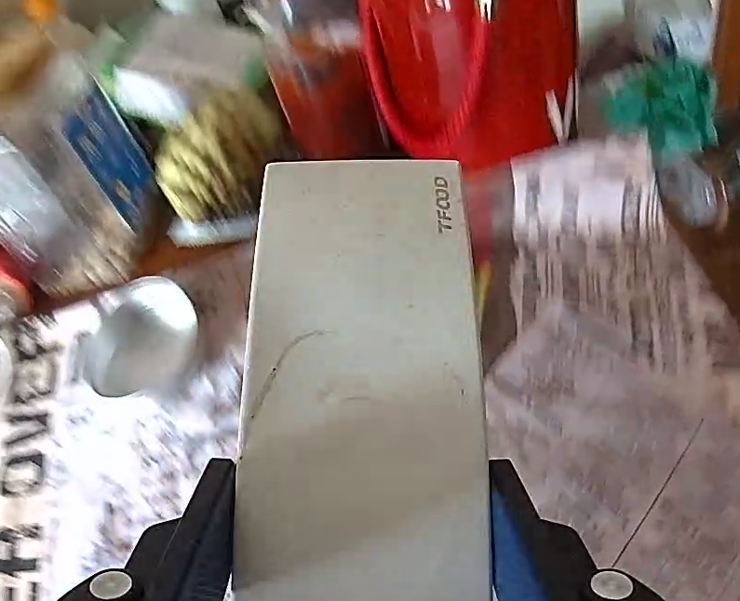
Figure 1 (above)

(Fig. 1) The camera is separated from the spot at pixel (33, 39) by 29.3 cm.
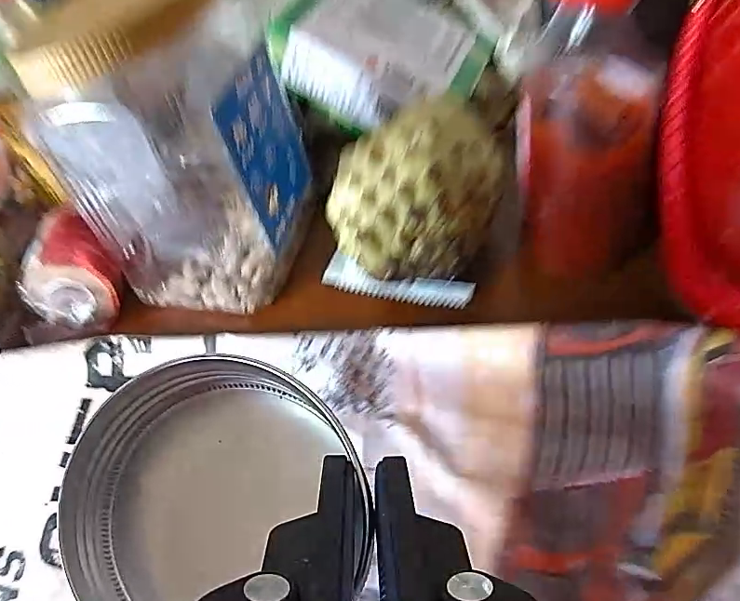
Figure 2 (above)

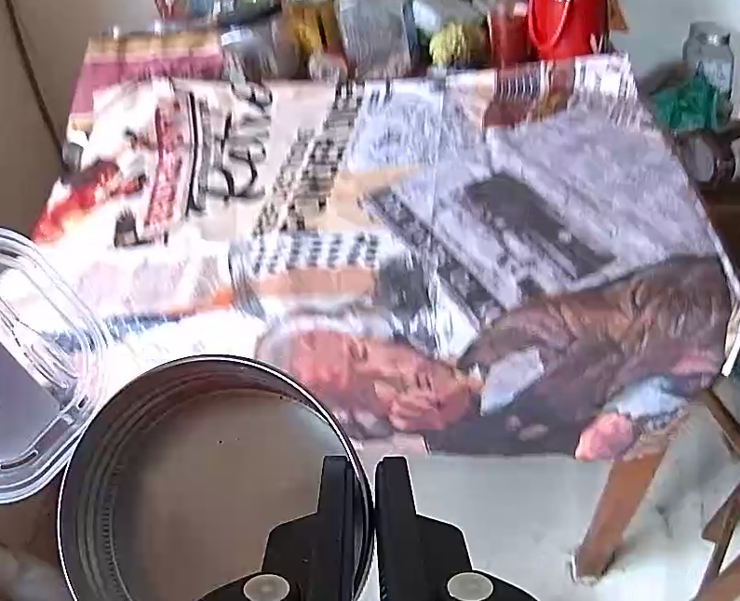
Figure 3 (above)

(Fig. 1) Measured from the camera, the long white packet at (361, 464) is 10.9 cm away.
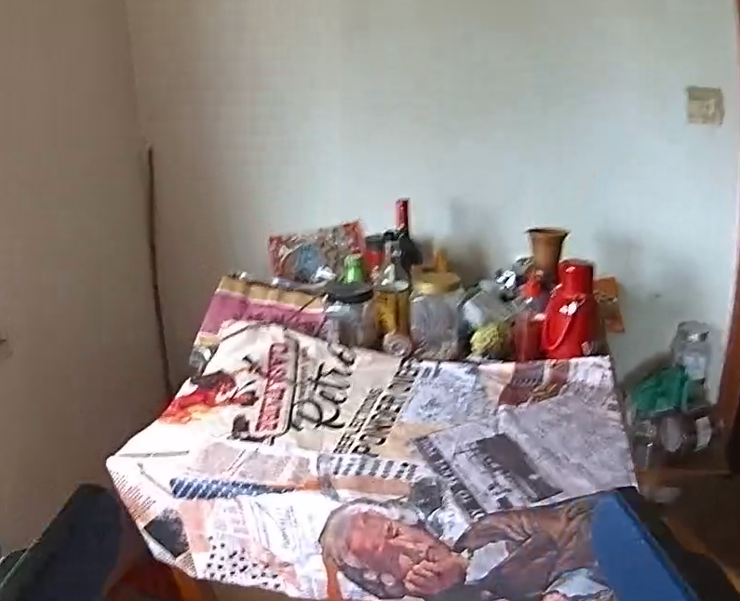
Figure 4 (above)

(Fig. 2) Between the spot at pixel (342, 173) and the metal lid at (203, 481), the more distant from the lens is the spot at pixel (342, 173).
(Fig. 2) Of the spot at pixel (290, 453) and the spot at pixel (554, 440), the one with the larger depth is the spot at pixel (554, 440).
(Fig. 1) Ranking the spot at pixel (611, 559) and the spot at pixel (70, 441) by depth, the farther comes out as the spot at pixel (70, 441).
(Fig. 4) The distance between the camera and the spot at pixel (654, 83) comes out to 107.8 cm.
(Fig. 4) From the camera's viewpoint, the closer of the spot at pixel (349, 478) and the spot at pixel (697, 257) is the spot at pixel (349, 478).
